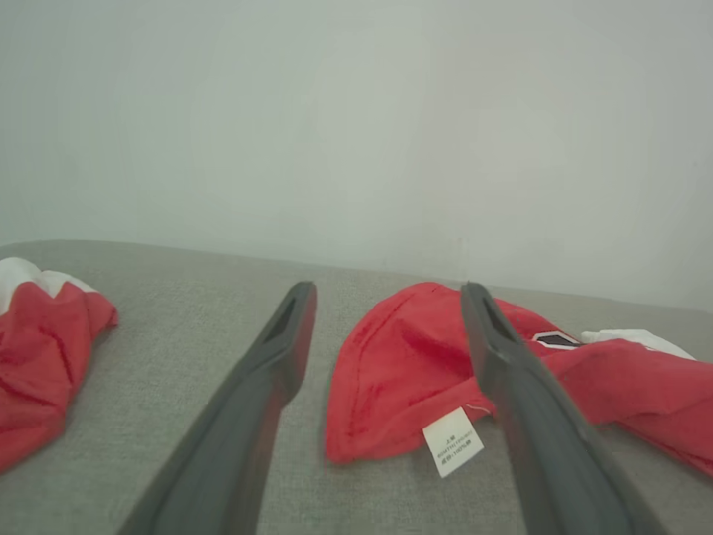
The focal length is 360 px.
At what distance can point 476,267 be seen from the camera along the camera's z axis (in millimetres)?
635

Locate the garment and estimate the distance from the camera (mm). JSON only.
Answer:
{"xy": [403, 357], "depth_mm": 271}

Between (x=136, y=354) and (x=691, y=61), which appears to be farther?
(x=691, y=61)

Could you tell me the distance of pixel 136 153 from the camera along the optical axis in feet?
1.731

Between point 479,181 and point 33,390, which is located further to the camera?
point 479,181

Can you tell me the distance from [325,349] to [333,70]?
0.398 meters

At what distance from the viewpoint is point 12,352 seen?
21.1cm

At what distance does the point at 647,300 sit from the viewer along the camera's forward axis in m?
0.685

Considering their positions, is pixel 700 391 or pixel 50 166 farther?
pixel 50 166

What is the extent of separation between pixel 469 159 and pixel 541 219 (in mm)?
173

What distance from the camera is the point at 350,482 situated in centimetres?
18.9

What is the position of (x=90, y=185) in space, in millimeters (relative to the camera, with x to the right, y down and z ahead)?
(-391, -121, 542)

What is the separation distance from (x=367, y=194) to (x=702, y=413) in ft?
1.530

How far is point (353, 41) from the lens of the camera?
1.589 feet

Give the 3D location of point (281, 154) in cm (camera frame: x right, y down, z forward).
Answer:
(-10.9, -16.6, 54.1)

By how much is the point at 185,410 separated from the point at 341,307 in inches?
6.27

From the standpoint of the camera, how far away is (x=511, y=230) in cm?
61.0

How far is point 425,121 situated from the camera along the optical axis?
530 mm
